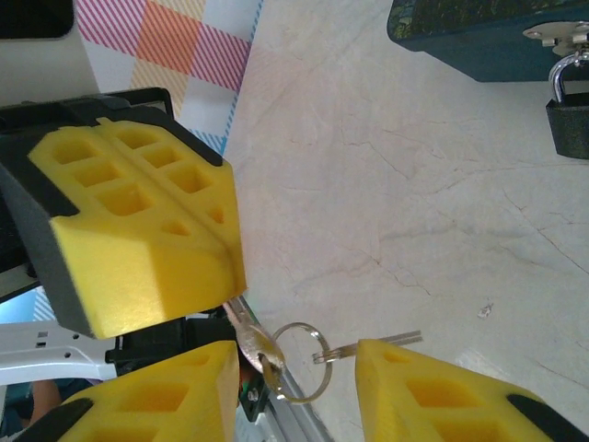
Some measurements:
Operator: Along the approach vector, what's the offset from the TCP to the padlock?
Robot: 9.2 centimeters
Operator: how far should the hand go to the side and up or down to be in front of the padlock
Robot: right by 11.7 centimeters, up by 4.7 centimeters
